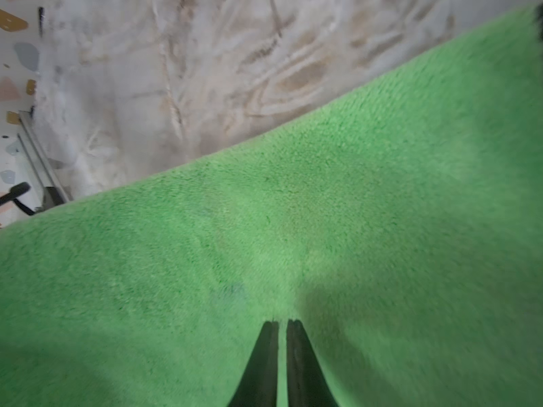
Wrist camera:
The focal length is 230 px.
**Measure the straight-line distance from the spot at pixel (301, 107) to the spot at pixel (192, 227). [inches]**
Best guess: 3.1 in.

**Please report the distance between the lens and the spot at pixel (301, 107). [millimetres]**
I'd estimate 112 mm.

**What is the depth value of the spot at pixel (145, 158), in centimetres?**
Looks like 19.7 cm.

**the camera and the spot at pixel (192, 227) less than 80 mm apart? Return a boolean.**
false

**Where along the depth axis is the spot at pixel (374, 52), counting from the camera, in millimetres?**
It's roughly 92 mm from the lens.

